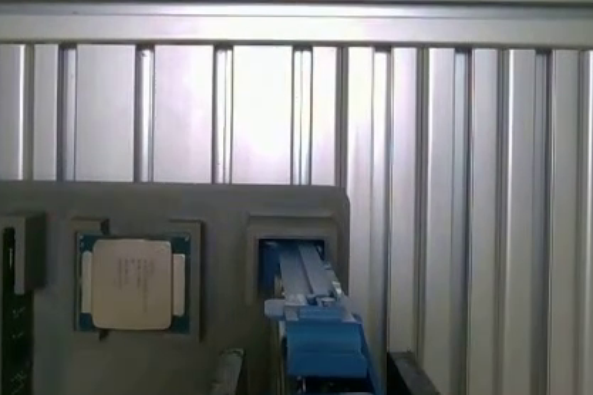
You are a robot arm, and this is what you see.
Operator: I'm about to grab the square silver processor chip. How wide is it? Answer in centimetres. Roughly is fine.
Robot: 4 centimeters
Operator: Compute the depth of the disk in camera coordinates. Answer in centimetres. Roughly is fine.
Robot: 12 centimeters
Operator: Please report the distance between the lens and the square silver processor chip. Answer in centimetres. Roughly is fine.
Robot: 26 centimeters
